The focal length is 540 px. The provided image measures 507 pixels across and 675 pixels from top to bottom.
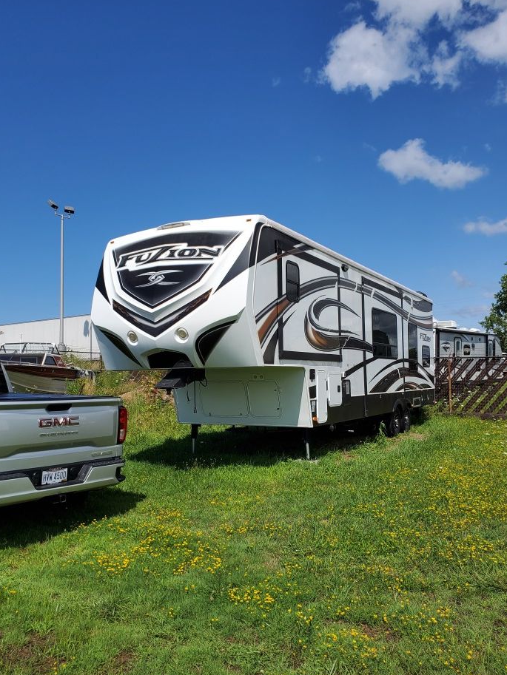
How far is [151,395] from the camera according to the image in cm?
1515

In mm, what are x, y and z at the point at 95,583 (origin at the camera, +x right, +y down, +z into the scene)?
(-1212, 1895, 4164)

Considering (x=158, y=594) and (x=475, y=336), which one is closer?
(x=158, y=594)

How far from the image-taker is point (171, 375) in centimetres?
844

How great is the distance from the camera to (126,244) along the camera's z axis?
8149 millimetres

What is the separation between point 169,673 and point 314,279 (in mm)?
6646

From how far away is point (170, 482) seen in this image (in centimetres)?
747

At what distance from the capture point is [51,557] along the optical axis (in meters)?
4.81

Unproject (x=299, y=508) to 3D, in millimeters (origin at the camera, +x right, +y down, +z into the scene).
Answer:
(518, 1930, 6131)

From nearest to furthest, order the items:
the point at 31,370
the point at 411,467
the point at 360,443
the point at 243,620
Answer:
the point at 243,620 < the point at 411,467 < the point at 360,443 < the point at 31,370

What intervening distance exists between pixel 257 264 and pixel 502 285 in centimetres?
3804

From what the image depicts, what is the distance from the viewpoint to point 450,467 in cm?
815

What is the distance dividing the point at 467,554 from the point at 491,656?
1.63 meters

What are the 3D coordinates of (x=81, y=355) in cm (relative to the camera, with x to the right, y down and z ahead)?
(-1011, 105, 3202)

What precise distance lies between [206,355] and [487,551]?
4.06m

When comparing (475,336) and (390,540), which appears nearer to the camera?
(390,540)

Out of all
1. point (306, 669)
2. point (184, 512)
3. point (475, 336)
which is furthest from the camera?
point (475, 336)

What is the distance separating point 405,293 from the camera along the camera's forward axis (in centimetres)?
1289

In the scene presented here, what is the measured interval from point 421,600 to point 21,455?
369 cm

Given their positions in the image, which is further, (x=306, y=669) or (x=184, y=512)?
(x=184, y=512)

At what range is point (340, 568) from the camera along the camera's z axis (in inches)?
174

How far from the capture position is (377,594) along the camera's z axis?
13.1 ft

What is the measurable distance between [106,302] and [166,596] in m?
5.05
